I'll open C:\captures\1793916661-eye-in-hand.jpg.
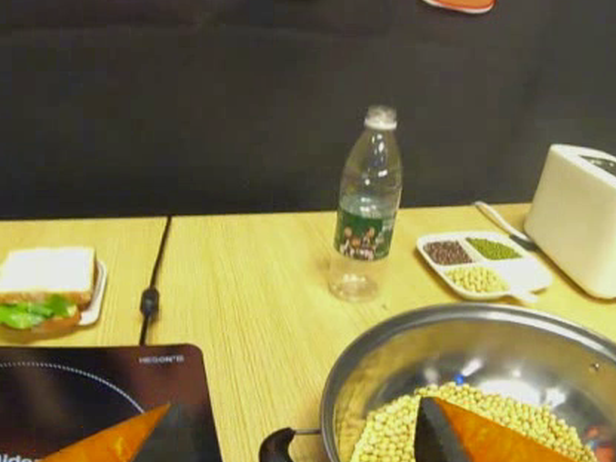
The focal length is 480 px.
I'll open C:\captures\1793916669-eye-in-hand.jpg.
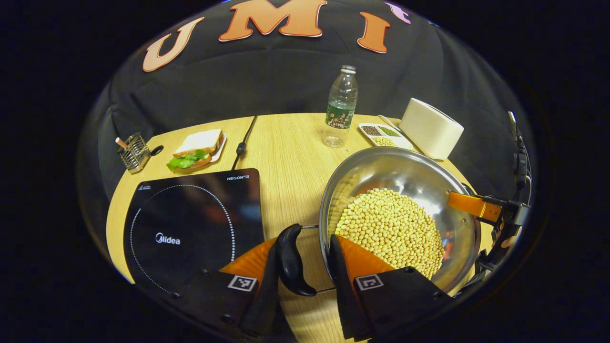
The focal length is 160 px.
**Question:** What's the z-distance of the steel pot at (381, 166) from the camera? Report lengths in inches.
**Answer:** 8.3 inches.

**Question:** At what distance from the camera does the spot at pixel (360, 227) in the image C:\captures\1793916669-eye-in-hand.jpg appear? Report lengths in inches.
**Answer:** 7.1 inches.

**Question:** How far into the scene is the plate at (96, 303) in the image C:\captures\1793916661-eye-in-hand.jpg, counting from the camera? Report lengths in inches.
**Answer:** 17.5 inches.

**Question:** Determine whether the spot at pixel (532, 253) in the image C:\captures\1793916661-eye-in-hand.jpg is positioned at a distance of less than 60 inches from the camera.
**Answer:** Yes.

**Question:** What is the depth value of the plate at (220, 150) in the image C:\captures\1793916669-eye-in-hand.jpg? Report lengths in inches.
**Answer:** 12.3 inches.

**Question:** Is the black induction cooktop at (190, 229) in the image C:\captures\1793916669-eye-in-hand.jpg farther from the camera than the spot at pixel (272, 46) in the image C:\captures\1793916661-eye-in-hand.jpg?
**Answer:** No.

